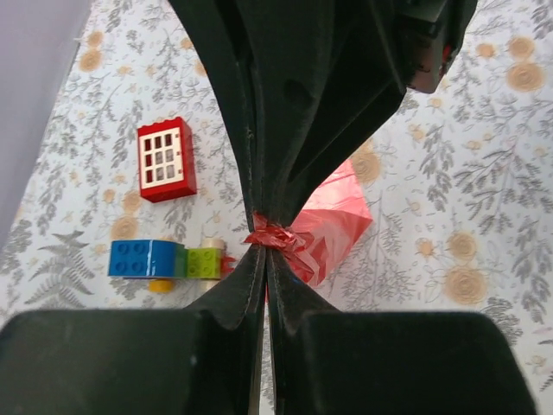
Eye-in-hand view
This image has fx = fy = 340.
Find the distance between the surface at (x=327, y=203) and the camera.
Looks like 39.4 cm.
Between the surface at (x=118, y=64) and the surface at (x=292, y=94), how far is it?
That's roughly 53.3 cm.
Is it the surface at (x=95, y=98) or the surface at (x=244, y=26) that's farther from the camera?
The surface at (x=95, y=98) lies farther out.
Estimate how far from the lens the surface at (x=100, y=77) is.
Approximately 51.8 cm.
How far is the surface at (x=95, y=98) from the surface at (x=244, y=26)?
About 52.2 cm.
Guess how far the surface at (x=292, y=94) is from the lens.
I'd estimate 8.4 cm.
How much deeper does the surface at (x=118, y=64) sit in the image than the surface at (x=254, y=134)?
Something like 41.2 cm.
